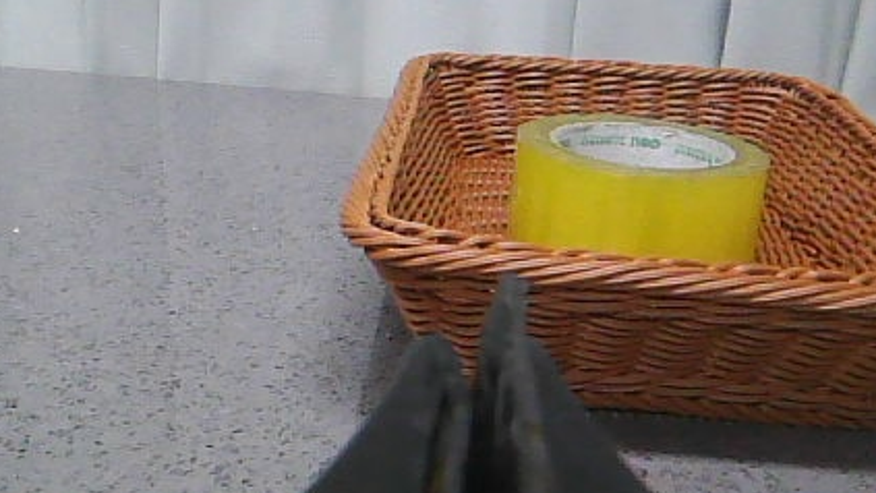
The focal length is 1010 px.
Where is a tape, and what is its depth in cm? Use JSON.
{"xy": [630, 185], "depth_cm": 39.9}
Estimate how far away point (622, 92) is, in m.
0.61
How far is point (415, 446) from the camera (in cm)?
9.0
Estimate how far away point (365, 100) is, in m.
0.78
